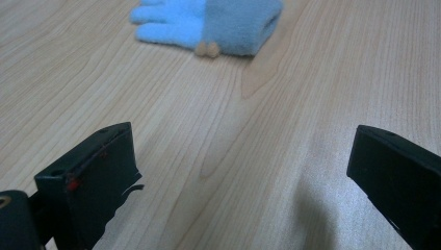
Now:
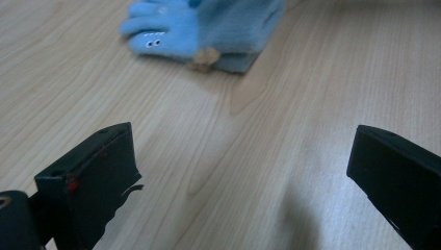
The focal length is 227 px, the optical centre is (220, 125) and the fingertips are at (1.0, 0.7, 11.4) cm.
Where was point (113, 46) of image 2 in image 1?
[121, 35]
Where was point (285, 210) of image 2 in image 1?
[297, 206]
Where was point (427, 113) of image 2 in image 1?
out of view
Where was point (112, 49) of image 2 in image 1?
[120, 38]
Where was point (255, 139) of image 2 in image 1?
[268, 121]
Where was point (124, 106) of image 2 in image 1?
[133, 93]
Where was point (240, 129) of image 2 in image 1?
[252, 112]
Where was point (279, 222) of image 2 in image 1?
[291, 218]
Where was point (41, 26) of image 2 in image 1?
[48, 19]
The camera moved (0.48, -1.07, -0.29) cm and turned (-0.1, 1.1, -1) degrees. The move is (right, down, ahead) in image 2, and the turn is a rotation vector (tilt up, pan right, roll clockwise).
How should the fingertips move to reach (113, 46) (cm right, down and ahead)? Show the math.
In image 1: (121, 35)
Lens distortion: small
Corrected for the turn = (121, 35) rotated by (0.1, -1.1, 1) degrees = (117, 32)
Shift in y = 32 - 46 = -14 px
Pixels from centre = 32 - 125 = -93 px
Depth = (focal length · move down - pixels from centre · move ahead) / shift = (227 · (-1.07) - (-93) · (-0.29)) / (-14) = (-242.89 - 26.97) / (-14) = -269.86 / (-14) = 19.3 cm
Right of the camera = (x - centre x) · depth / focal length = (113 - 220) · 19.3 / 227 = -9.1 cm
Down from the camera = (y - centre y) · depth / focal length = (46 - 125) · 19.3 / 227 = -6.7 cm
From the fingertips = (right, down, depth) - fingertips = (-9.1, -6.7, 19.3) - (1.0, 0.7, 11.4) = (-10.1, -7.4, 7.9) cm
Between the fingers? no
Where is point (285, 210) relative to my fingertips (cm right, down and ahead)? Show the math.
In image 1: (297, 206)
Lens distortion: small
Corrected for the turn = (297, 206) rotated by (0.1, -1.1, 1) degrees = (291, 206)
Shift in x = 291 - 285 = 6 px, too small to triangulate
Estimated depth ≈ 11.9 cm
Right of the camera = (x - centre x) · depth / focal length = (285 - 220) · 11.9 / 227 = 3.4 cm
Down from the camera = (y - centre y) · depth / focal length = (210 - 125) · 11.9 / 227 = 4.5 cm
From the fingertips = (right, down, depth) - fingertips = (3.4, 4.5, 11.9) - (1.0, 0.7, 11.4) = (2.4, 3.8, 0.5) cm
Between the fingers? no
